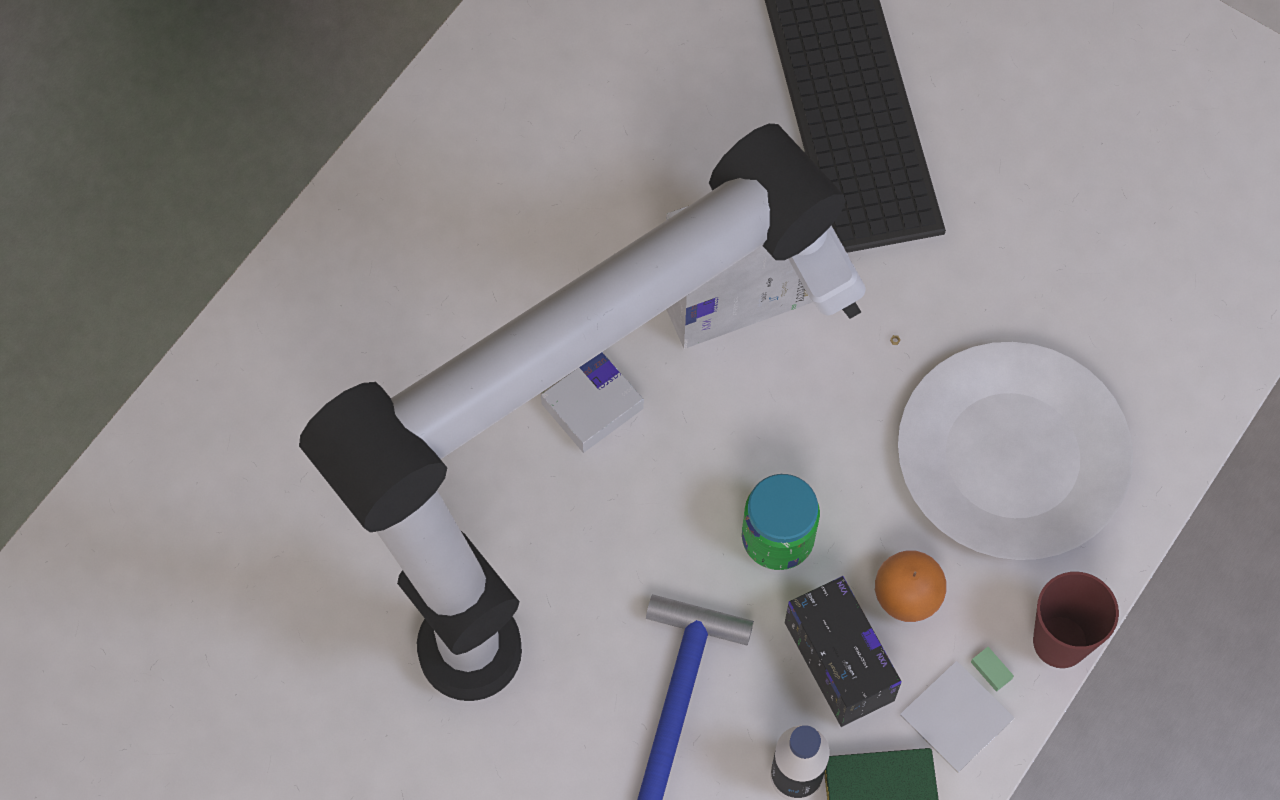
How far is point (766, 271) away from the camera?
8.454 ft

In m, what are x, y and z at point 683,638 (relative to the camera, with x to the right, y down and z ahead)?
(0.045, 0.248, 2.532)

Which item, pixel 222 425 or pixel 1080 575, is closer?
pixel 1080 575

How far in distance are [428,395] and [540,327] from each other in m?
0.114

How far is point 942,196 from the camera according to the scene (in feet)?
9.040

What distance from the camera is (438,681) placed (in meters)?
2.498

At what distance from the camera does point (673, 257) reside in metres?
2.047

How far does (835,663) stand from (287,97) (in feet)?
5.113

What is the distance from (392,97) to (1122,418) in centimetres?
90.4

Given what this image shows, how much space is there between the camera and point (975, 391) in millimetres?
2655

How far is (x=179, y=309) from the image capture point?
11.499 feet

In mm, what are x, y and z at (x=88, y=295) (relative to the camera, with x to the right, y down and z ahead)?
(-797, -151, 3513)

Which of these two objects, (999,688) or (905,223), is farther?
(905,223)

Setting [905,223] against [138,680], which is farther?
[905,223]

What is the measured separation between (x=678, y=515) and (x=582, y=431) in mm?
137

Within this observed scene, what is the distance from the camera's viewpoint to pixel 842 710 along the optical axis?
2.471m

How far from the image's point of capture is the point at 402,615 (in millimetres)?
2560
